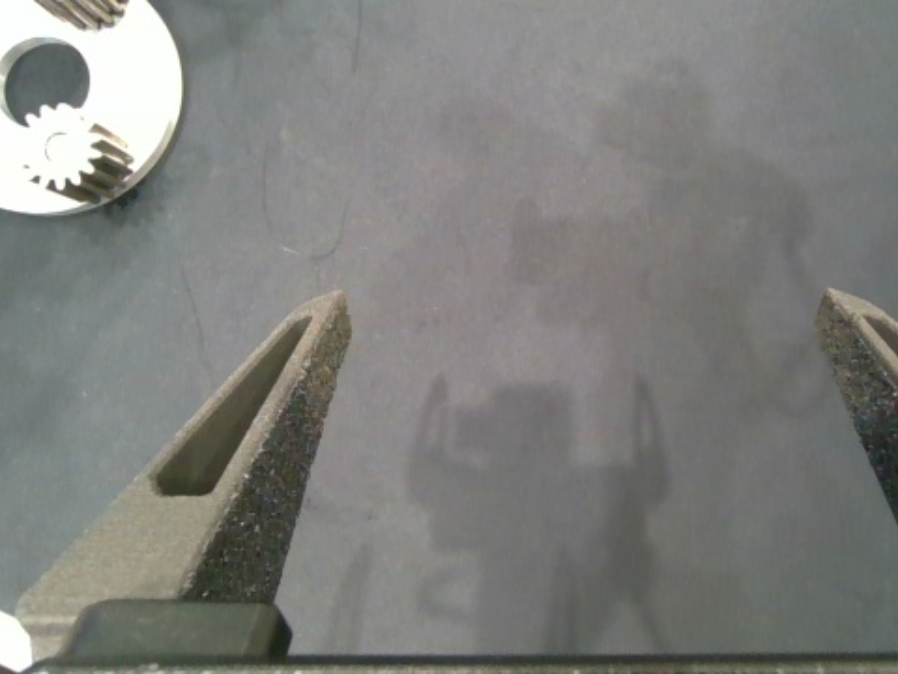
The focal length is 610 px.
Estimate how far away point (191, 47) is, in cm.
33.4
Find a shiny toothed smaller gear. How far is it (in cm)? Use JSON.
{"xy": [79, 160], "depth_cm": 29.0}
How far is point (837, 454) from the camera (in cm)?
32.1
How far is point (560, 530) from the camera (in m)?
0.317
